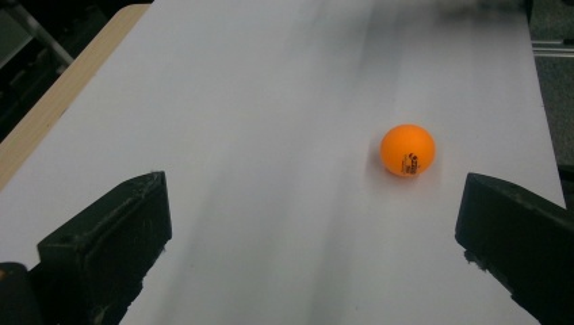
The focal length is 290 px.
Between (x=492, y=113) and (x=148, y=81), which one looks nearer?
(x=492, y=113)

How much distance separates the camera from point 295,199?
0.242 metres

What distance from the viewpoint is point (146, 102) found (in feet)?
1.135

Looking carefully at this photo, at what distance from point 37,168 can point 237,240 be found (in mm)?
258

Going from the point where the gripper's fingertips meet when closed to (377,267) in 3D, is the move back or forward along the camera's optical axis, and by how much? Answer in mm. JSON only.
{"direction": "forward", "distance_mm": 91}

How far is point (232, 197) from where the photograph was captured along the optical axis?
25.5cm

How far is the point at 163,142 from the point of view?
1.001 feet

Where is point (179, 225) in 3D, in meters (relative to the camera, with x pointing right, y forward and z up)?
(-0.091, 0.249, -0.054)

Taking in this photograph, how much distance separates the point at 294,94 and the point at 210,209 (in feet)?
0.475

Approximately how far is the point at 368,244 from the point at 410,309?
1.88 inches

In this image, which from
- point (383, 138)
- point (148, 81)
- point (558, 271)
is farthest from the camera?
point (148, 81)

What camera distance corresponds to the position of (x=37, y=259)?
0.259 m

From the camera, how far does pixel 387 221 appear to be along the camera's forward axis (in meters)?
0.219

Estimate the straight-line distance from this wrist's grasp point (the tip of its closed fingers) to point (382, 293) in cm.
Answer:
12.7

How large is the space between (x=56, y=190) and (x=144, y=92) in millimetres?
142

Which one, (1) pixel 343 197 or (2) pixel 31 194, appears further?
(2) pixel 31 194

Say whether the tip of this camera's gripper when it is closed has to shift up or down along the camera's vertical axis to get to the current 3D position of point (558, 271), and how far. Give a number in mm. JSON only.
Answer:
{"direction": "down", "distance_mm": 17}

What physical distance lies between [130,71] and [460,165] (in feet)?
1.302

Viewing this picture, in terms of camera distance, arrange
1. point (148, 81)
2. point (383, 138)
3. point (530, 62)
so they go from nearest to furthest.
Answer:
point (383, 138)
point (530, 62)
point (148, 81)

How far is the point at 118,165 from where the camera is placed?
11.81 inches

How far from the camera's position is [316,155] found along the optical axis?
26.2 cm

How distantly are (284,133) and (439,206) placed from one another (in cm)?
14.5

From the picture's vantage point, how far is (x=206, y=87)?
33.9 centimetres

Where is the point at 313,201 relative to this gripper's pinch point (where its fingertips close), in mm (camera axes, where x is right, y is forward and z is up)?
(12, 126, -25)

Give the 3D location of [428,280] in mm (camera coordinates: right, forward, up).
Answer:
(95, 193, -79)

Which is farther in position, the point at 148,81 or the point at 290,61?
the point at 148,81

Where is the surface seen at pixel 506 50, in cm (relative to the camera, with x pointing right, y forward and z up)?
(21.8, 28.6, 11.0)
